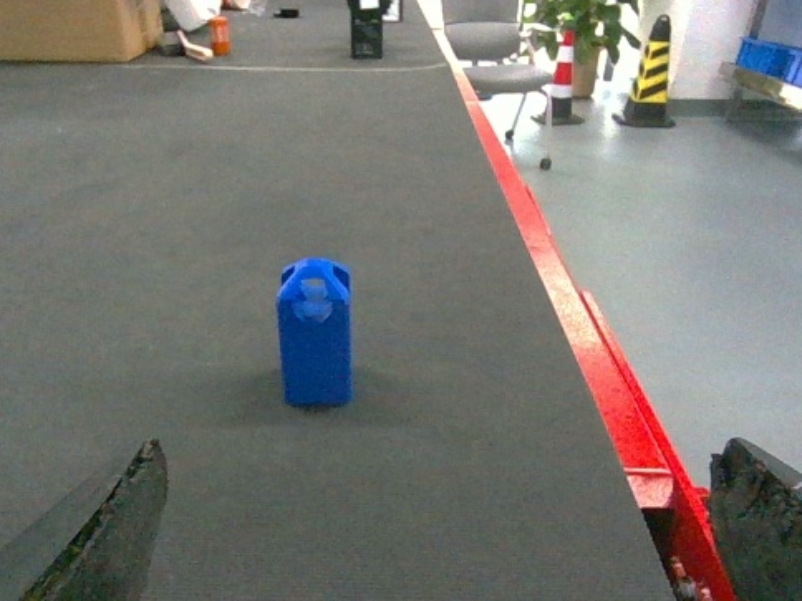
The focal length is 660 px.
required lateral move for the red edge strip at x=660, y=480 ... Right
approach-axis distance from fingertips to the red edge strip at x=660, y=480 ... 22 cm
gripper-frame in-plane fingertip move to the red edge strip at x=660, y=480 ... Right: 16 cm and down: 22 cm
